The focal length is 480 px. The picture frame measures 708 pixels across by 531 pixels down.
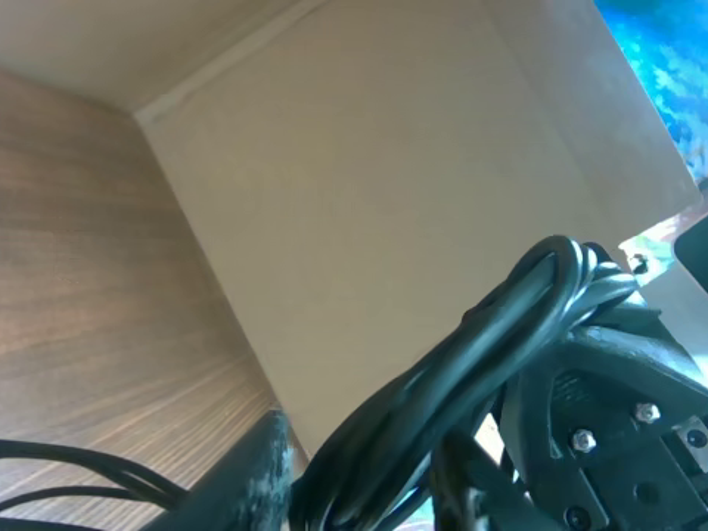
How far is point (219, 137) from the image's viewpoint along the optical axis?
0.902m

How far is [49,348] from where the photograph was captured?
1.729 feet

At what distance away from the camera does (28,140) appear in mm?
649

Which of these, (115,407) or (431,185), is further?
(431,185)

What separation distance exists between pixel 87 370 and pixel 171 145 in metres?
0.512

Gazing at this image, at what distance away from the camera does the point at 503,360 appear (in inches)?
4.15

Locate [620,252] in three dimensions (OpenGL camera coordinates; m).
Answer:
(0.432, 0.020, -0.761)

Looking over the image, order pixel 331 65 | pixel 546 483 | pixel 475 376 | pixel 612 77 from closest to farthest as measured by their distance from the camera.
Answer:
pixel 475 376
pixel 546 483
pixel 612 77
pixel 331 65

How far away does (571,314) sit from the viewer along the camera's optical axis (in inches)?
4.90

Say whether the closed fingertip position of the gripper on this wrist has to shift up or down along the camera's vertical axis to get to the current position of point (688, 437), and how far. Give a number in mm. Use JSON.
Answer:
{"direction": "down", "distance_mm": 24}

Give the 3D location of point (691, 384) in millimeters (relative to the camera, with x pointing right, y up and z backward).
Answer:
(99, -35, -137)

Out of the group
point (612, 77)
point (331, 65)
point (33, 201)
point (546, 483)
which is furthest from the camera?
point (331, 65)

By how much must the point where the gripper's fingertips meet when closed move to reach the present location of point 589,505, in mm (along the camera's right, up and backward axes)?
(74, -43, -54)

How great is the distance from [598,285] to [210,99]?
0.895m

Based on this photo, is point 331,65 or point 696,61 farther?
point 696,61

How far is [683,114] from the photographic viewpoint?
219.5 centimetres

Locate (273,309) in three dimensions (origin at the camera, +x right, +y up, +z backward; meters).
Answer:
(-0.150, -0.082, -0.902)

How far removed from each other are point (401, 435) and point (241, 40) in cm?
90.5

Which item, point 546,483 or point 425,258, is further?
point 425,258

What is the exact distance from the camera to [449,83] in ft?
2.630

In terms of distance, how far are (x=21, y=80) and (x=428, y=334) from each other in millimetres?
738

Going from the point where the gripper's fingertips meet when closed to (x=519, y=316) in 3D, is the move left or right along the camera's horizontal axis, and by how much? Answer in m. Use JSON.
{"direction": "right", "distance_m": 0.037}

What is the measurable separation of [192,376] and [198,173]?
0.400 m

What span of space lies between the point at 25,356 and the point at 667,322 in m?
0.564

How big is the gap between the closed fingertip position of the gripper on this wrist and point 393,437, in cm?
1.3

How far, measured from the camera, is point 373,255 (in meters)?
0.851

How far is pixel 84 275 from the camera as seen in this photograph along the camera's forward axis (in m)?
0.624
